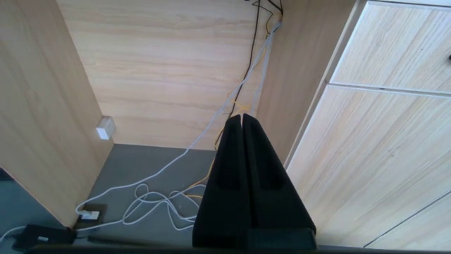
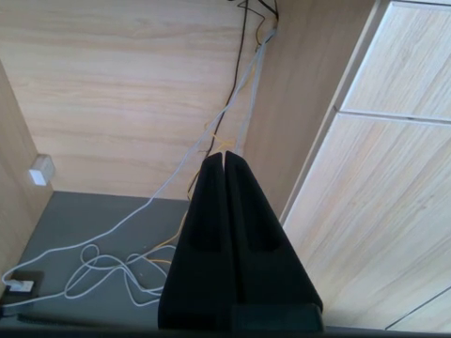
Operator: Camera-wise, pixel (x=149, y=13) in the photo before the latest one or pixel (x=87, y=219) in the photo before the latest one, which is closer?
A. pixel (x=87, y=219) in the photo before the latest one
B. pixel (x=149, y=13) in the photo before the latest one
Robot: B
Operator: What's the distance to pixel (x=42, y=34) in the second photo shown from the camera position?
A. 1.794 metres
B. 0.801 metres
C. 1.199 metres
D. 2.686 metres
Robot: B
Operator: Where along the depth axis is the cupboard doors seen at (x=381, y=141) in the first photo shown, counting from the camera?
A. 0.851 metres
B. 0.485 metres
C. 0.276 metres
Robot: B
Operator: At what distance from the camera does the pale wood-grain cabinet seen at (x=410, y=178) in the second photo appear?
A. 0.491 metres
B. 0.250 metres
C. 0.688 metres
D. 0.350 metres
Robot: A
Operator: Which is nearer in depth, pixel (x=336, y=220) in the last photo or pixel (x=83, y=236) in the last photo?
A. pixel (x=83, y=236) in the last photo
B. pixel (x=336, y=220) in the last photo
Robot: B
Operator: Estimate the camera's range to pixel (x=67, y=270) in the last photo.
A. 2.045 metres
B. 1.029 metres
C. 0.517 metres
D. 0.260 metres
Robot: B
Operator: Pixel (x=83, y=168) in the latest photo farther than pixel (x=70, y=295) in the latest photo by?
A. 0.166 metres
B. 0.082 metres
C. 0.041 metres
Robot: A
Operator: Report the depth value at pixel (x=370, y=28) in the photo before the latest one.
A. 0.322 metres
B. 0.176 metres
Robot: A
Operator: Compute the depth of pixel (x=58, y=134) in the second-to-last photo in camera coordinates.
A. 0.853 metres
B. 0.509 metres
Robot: A
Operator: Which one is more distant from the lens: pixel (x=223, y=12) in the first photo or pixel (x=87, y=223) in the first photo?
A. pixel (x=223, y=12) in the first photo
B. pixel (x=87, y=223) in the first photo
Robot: B
